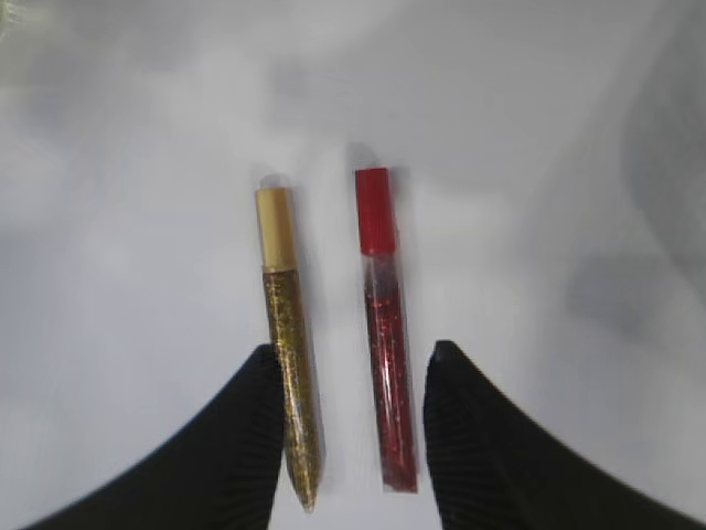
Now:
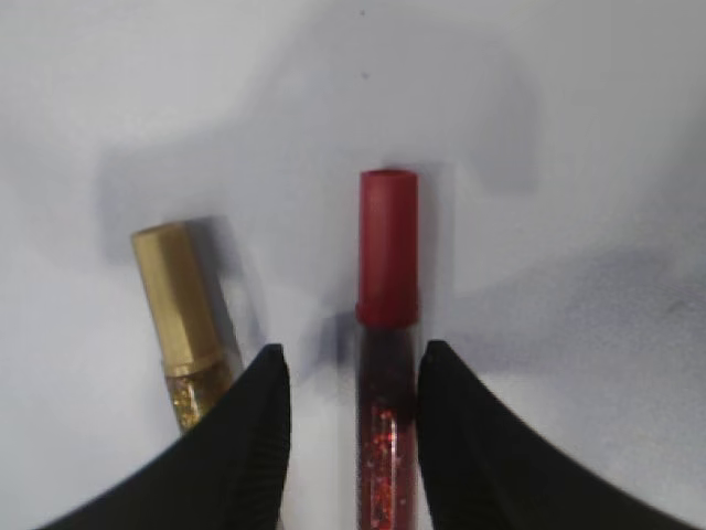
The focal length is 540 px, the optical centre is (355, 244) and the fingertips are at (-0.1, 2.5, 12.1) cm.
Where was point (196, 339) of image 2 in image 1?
[285, 253]
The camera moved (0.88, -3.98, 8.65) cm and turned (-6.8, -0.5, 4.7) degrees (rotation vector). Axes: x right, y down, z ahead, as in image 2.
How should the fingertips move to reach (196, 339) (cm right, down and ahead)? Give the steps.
Same point in image 1: (285, 253)
Lens distortion: small
Corrected for the turn = (285, 253) rotated by (6.8, 0.5, -4.7) degrees = (288, 194)
Disparity in y = 194 - 339 = -145 px
Pixels from centre = 194 - 244 = -50 px
Depth = (focal length * move down - pixels from centre * move ahead) / disparity = (540 * (-3.98) - (-50) * 8.65) / (-145) = (-2149.2 - (-432.5)) / (-145) = -1716.7 / (-145) = 11.8 cm
Right of the camera = (x - centre x) * depth / focal length = (196 - 355) * 11.8 / 540 = -3.5 cm
Down from the camera = (y - centre y) * depth / focal length = (339 - 244) * 11.8 / 540 = 2.1 cm
From the fingertips = (right, down, depth) - fingertips = (-3.5, 2.1, 11.8) - (-0.1, 2.5, 12.1) = (-3.4, -0.4, -0.3) cm
Between the fingers? maybe
